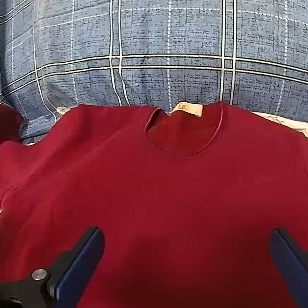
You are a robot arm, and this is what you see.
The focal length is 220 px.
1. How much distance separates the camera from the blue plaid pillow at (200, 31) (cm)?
Approx. 24.7 centimeters
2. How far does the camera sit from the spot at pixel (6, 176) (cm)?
Approx. 24.2 centimeters
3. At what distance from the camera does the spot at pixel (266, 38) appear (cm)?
Approx. 22.6 centimeters
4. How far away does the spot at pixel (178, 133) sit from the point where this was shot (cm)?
Approx. 25.7 centimeters
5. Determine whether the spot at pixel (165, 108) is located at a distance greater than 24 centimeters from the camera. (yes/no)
Yes
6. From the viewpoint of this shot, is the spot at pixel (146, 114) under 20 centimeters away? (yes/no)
No
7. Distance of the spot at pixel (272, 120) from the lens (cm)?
Approx. 25.8 centimeters
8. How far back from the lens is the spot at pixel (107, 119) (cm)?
Approx. 29.9 centimeters
